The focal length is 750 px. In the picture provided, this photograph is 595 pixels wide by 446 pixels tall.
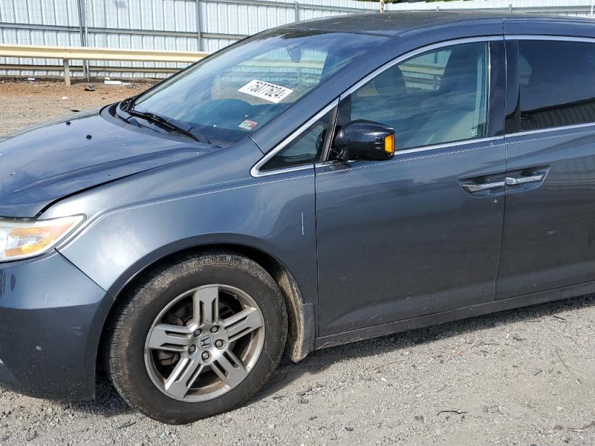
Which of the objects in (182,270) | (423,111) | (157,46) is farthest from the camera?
(157,46)

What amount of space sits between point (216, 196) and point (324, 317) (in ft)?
2.61

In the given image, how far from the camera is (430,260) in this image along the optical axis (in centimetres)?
366

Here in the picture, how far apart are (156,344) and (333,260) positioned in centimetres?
86

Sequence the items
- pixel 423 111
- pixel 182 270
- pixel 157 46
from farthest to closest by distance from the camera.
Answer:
pixel 157 46 > pixel 423 111 > pixel 182 270

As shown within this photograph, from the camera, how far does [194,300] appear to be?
10.4 ft

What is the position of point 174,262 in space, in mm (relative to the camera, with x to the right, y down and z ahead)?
(-504, 162, 3142)

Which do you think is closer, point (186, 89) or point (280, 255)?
point (280, 255)

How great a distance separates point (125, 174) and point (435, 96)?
1.58m

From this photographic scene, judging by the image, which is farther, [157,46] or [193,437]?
[157,46]

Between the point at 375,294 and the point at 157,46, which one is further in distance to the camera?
the point at 157,46

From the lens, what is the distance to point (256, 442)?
321 cm

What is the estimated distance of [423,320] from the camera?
3803mm

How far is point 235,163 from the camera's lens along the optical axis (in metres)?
3.27

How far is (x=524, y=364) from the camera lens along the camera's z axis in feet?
12.8

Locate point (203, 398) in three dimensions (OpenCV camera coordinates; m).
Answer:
(-0.41, 0.76, 3.31)

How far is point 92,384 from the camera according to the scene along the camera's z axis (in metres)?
3.14

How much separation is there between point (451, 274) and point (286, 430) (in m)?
1.15

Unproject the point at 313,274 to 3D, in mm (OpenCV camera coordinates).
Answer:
(76, 234, 3399)

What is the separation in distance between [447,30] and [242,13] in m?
19.4

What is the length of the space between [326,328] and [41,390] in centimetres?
125

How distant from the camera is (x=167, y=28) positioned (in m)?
21.5

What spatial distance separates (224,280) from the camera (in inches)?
126
